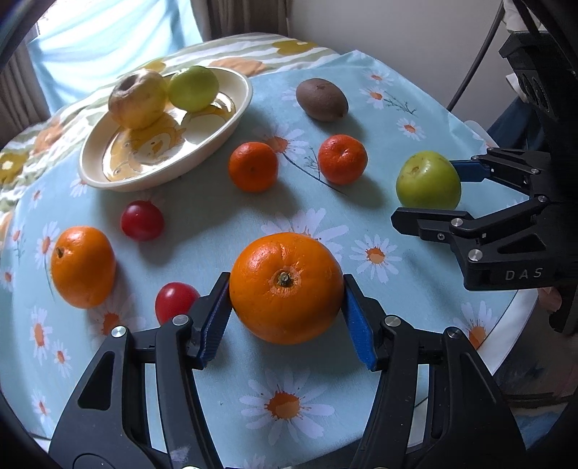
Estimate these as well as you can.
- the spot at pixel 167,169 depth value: 136 millimeters
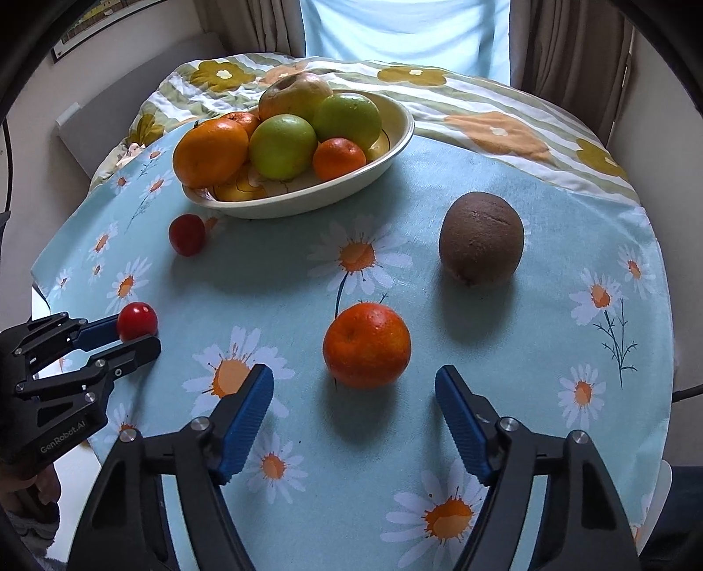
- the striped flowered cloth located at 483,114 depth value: 562 millimeters
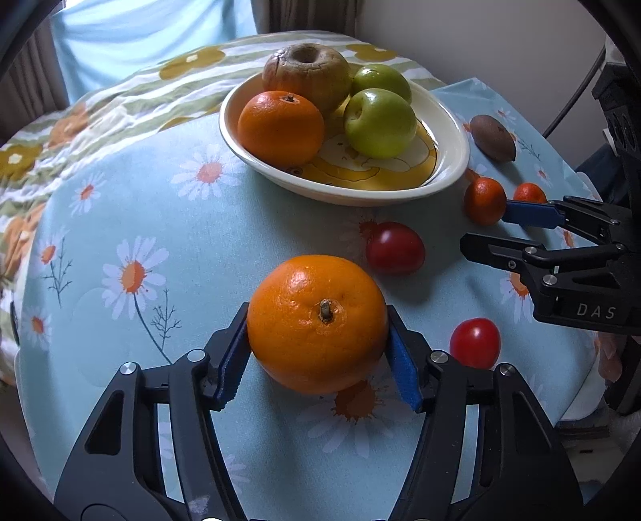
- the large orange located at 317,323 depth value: 79 millimeters
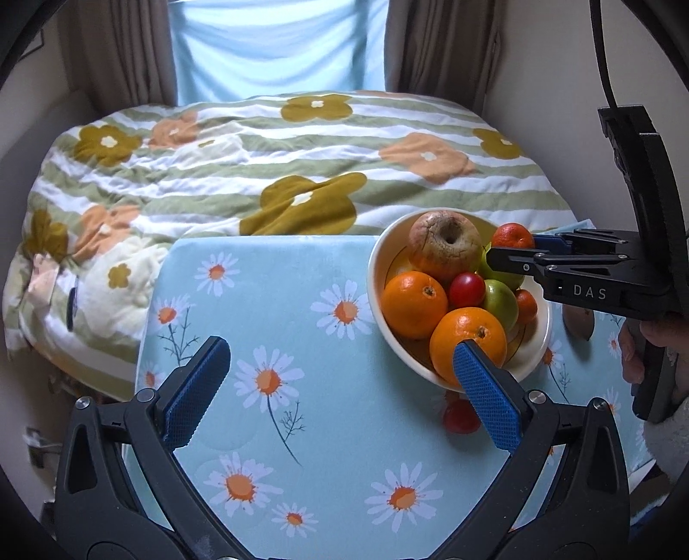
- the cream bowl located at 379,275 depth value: 241 millimeters
